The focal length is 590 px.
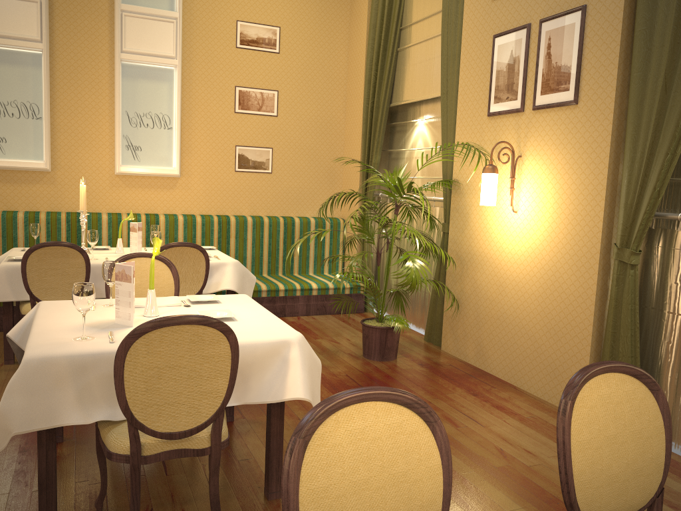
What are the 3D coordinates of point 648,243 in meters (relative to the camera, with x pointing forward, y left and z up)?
(3.55, -1.85, 0.07)

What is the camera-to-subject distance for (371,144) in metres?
6.49

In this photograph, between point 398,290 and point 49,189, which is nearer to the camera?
point 398,290

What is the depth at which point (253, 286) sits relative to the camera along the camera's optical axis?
16.6 feet

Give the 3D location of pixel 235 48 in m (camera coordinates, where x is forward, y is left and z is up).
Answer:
(6.52, 1.16, 2.29)

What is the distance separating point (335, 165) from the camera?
23.5ft

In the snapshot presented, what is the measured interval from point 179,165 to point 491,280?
361 cm

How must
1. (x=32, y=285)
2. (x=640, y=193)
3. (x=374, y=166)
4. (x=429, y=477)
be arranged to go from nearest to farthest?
(x=429, y=477), (x=640, y=193), (x=32, y=285), (x=374, y=166)

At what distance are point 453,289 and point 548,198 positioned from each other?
4.38ft

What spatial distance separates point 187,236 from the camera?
6390 millimetres

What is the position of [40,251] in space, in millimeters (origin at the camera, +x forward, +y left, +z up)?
(4034, 2054, 30)

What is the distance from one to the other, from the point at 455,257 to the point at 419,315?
42.4 inches

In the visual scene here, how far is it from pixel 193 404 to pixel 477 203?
325cm

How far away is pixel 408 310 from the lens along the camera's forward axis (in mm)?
6160

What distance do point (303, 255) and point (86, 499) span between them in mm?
4543

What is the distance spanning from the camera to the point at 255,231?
6687mm

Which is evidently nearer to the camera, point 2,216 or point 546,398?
point 546,398

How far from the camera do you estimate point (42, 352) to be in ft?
7.25

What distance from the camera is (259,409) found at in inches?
146

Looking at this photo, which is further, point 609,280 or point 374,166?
point 374,166

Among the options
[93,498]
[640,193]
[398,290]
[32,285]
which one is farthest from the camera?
[398,290]

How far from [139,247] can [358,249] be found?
105 inches

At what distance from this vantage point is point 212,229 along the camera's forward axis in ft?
21.3
